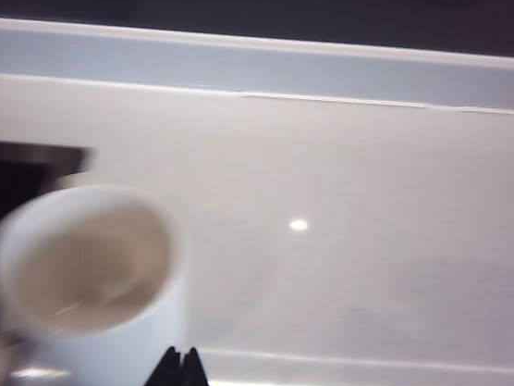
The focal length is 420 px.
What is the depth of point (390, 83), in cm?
43.0
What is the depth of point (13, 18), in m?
0.399
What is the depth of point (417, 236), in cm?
32.7
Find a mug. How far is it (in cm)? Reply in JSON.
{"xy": [83, 267], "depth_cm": 24.5}
